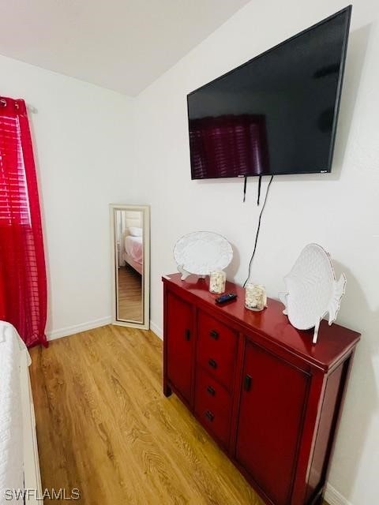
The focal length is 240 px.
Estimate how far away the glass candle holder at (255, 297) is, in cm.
117.1
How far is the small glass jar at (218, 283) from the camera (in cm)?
136.1
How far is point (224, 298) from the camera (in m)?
1.278
